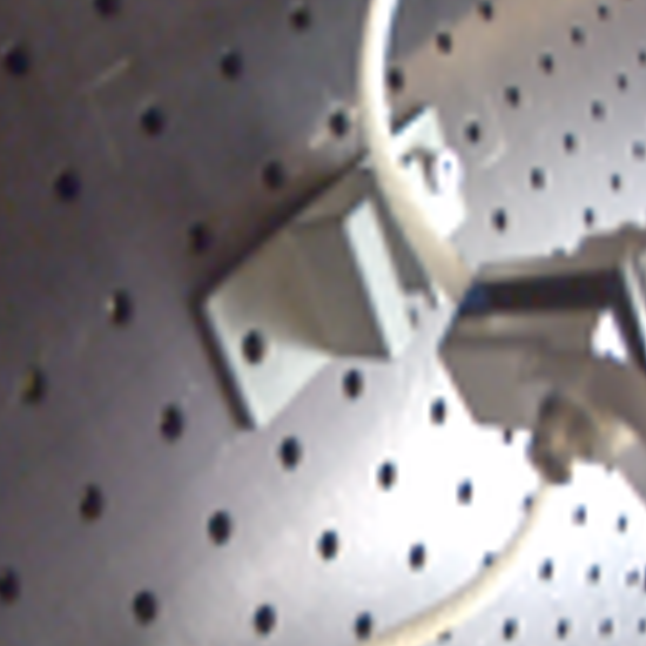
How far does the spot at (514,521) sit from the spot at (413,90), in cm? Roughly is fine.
12cm

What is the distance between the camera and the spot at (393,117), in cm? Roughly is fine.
21cm

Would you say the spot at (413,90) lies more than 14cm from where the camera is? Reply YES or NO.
YES

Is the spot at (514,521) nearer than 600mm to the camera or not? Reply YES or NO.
YES

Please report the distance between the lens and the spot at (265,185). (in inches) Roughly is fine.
7in

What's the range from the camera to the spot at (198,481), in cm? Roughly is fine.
17cm

